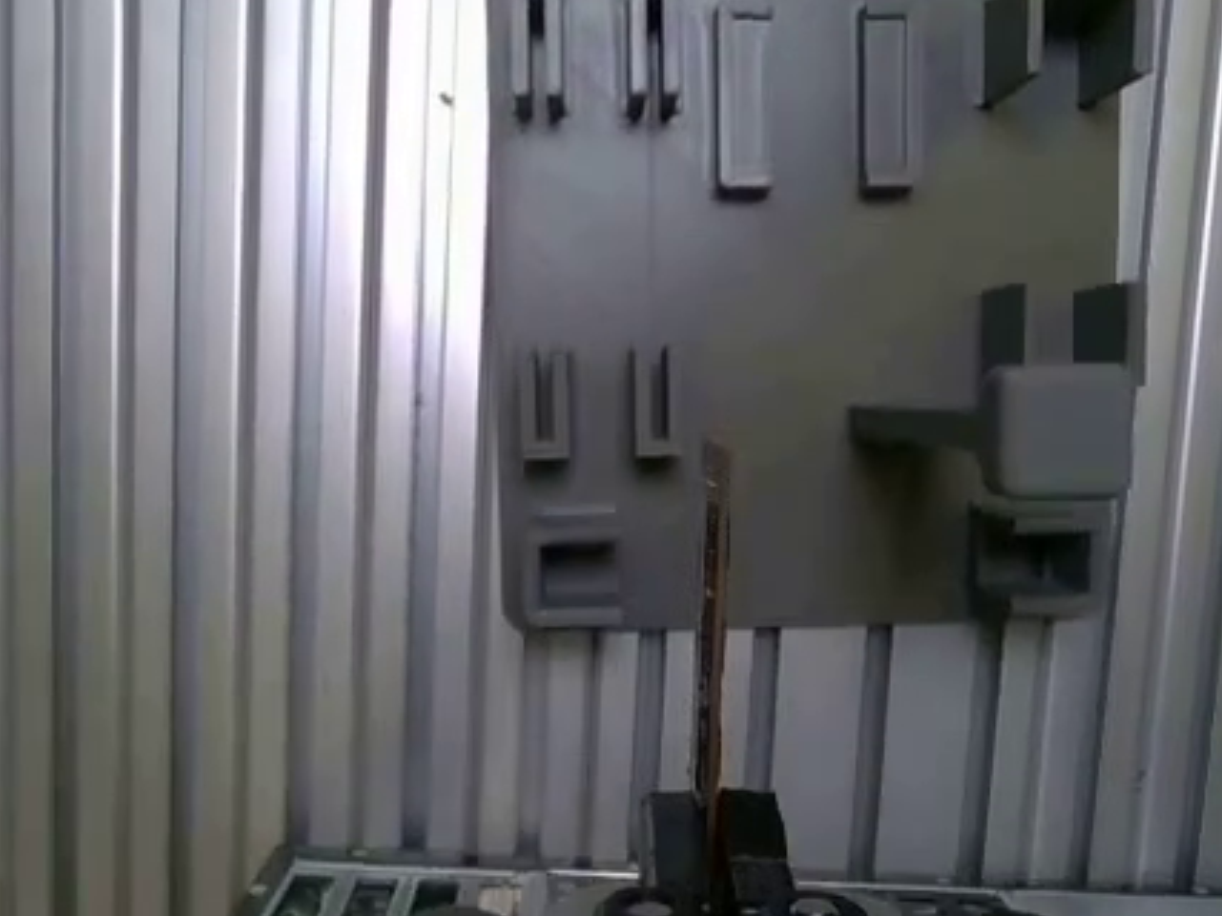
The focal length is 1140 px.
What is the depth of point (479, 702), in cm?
38.8
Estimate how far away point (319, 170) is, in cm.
36.7
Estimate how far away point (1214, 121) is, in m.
0.378
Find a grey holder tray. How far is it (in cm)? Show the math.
Position in the image: (782, 184)
Endpoints: (490, 294), (1137, 294)
Size in the image = 1137 - 490 = 647 px
True size ≈ 20.1 cm
Distance from the camera = focal length * true size / size in the image = 1140 * 20.1 / 647 = 35.4 cm
